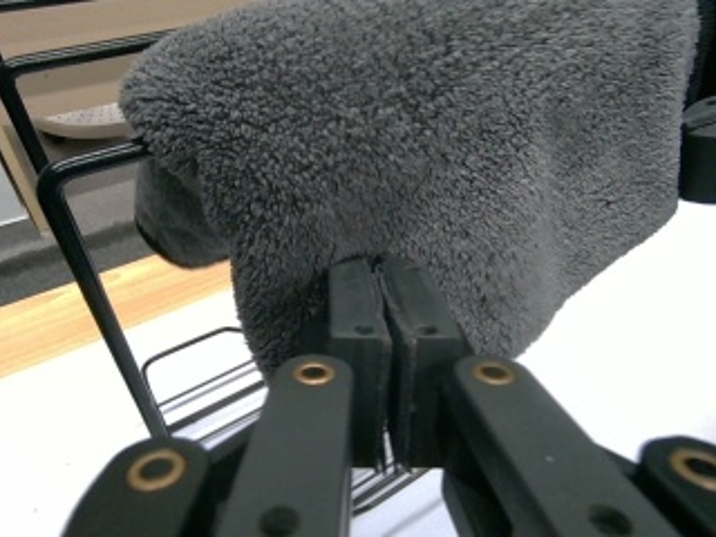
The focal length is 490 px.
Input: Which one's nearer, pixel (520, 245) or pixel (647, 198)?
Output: Pixel (520, 245)
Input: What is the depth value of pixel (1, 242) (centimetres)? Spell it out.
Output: One hundred twenty-three centimetres
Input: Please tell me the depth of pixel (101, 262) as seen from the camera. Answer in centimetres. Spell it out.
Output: One hundred twenty-six centimetres
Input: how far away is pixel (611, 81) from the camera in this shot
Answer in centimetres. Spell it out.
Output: Fourteen centimetres
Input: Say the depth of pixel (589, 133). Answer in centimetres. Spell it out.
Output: Fourteen centimetres
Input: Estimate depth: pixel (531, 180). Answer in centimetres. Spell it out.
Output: Thirteen centimetres
